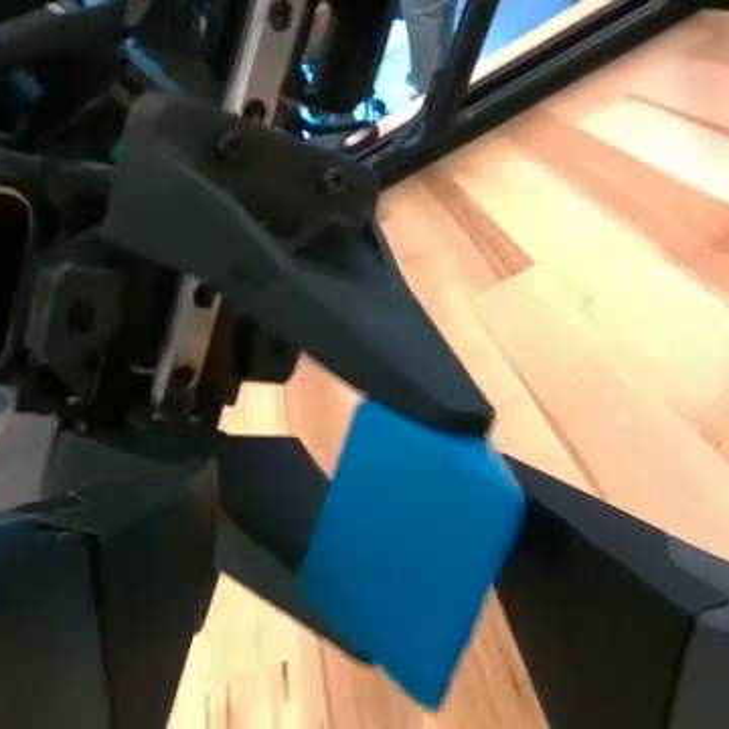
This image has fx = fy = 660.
Looking at this photo, what's the depth of the block at (x=408, y=529)? Roughly is fine. Answer: approx. 10cm
Could you tell me whether the block at (x=408, y=529) would fit into a gap 1.2cm wide? Answer: no
